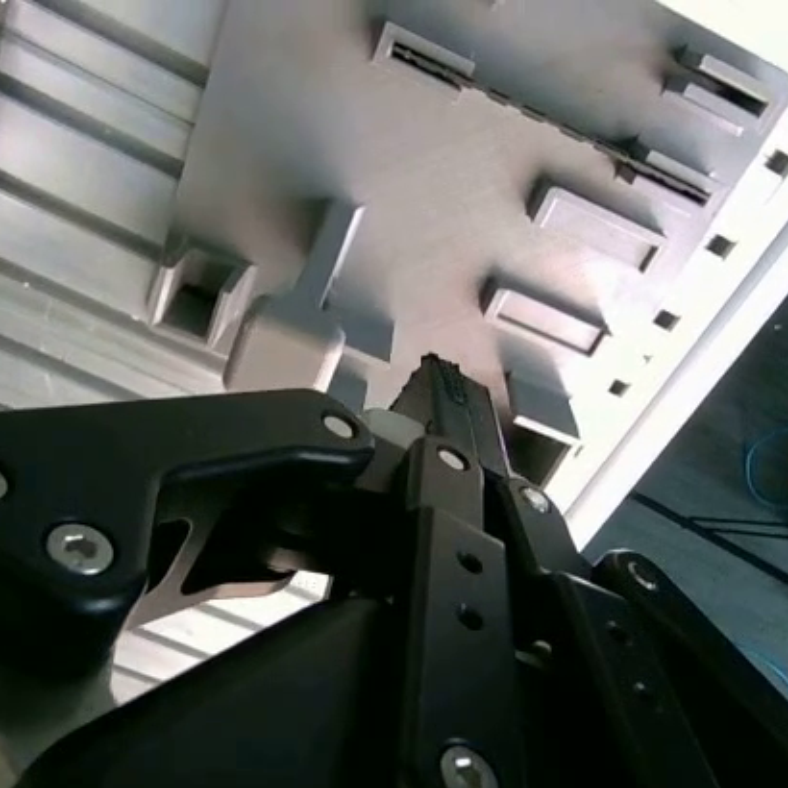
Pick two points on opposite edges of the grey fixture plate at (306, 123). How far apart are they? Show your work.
Real span ~ 23.1 cm
Edges: (177, 211), (715, 211)
Span in pixels = 715 - 177 = 538 px
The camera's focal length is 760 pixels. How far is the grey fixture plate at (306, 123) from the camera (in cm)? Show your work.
Distance from the camera = focal length * real span / span in pixels = 760 * 23.1 / 538 = 32.6 cm
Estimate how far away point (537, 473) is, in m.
0.362
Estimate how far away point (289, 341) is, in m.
0.211
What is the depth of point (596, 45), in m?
0.291
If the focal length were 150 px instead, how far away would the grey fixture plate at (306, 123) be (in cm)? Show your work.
Distance from the camera = focal length * real span / span in pixels = 150 * 23.1 / 538 = 6.4 cm
